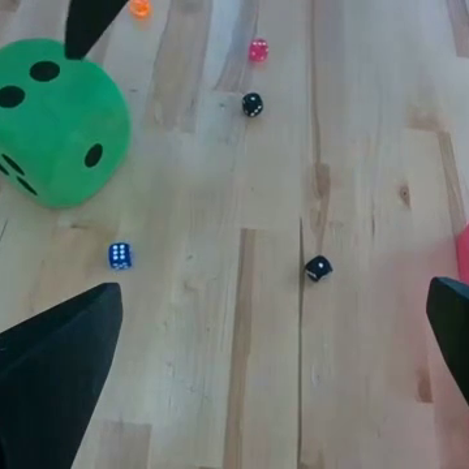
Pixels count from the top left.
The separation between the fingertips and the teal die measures 21.4 cm.
